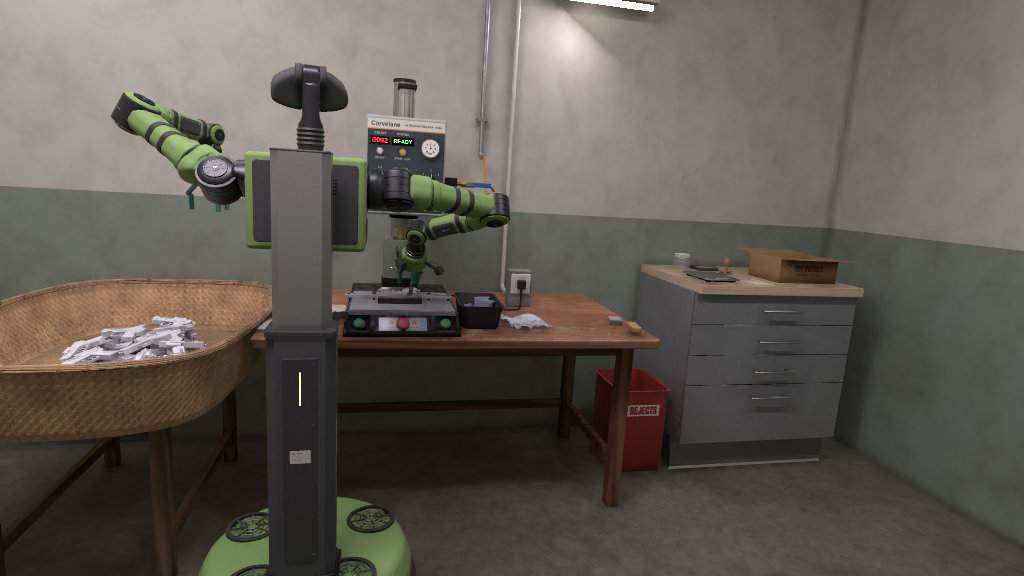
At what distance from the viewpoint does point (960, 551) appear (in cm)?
211.6

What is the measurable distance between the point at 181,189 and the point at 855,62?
10.834 ft

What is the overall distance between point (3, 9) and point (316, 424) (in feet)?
7.103

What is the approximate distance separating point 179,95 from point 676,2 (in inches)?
88.15

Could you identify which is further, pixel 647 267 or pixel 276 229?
pixel 647 267

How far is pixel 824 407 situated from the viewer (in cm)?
265.7

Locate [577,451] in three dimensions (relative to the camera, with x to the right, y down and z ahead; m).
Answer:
(0.312, 0.778, 2.727)

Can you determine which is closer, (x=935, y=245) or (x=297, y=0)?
(x=297, y=0)

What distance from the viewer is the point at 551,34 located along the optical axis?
261.4 cm

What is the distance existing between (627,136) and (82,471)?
263.6cm

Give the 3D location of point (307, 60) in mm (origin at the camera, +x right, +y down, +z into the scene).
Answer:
(-862, -959, 2416)

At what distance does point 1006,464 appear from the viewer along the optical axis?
221.7cm

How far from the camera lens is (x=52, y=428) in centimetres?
139.6

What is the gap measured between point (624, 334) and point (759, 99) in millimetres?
1623

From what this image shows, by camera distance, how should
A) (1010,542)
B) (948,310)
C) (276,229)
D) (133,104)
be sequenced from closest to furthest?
(276,229) → (133,104) → (1010,542) → (948,310)

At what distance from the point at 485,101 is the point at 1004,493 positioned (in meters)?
2.631

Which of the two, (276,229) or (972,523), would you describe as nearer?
(276,229)

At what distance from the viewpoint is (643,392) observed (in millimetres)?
2488

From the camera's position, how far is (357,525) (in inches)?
64.90

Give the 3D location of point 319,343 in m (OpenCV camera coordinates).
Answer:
(-0.437, 0.126, 1.302)

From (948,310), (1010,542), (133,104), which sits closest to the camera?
(133,104)

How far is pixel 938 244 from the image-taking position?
8.219 ft

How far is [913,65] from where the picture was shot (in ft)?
8.671
